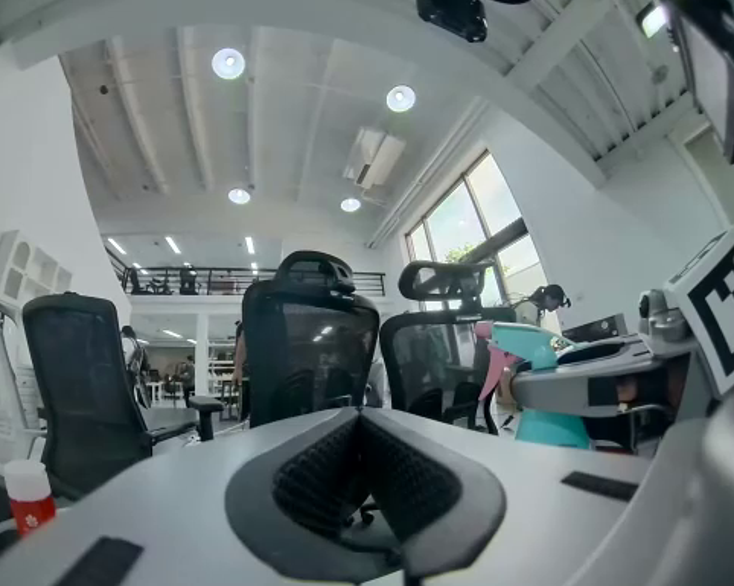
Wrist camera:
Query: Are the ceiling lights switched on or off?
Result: The ceiling lights are switched on.
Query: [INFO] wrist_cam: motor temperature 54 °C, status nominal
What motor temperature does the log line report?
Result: 54 °C
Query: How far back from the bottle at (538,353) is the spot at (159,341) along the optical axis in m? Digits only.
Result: 4.26
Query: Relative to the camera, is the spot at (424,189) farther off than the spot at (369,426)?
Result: Yes.
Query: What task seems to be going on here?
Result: Possibly handling a spray bottle
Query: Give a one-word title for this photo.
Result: Workspace
